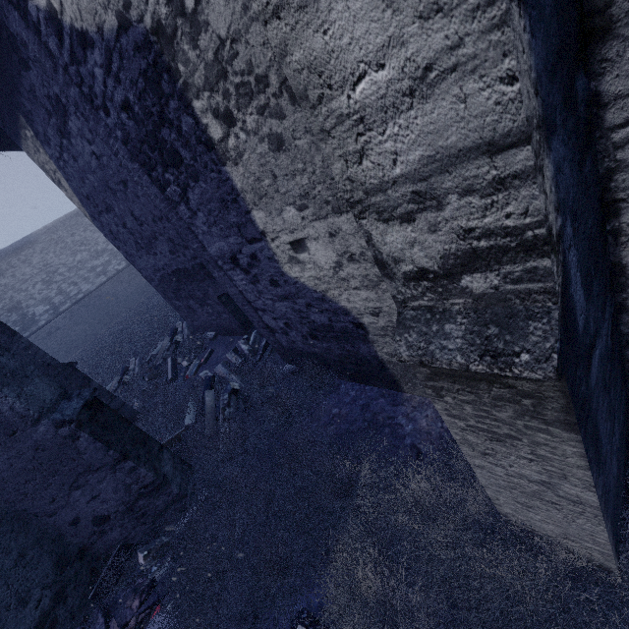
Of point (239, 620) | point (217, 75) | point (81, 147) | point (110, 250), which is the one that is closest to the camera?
point (217, 75)

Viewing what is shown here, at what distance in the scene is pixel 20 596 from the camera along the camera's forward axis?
134 inches

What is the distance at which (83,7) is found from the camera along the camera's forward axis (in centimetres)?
272

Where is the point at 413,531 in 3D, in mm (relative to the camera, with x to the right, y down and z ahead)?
(818, 1795, 2605)

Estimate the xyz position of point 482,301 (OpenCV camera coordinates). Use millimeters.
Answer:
(619, -49, 1162)

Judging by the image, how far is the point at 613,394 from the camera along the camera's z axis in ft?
5.94

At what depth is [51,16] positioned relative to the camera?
9.93 feet

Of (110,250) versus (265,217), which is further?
(110,250)

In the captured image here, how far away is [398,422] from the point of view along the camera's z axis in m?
3.91

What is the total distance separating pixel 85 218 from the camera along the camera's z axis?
94.5 feet

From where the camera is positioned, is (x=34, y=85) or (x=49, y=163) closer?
(x=34, y=85)

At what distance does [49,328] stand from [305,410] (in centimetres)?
2650

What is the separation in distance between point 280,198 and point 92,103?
8.94ft

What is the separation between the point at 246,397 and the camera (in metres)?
5.82

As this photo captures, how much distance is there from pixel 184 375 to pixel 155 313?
9199 mm

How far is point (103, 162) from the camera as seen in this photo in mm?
5988

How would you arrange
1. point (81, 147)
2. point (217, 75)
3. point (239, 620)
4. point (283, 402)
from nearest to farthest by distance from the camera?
1. point (217, 75)
2. point (239, 620)
3. point (283, 402)
4. point (81, 147)

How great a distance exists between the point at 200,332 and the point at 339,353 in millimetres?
7372

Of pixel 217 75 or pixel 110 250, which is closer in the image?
pixel 217 75

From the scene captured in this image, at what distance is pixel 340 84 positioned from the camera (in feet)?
3.14

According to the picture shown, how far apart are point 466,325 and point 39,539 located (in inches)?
209

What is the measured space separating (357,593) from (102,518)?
342cm

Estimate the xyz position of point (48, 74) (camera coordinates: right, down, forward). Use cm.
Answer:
(-318, -287, 376)
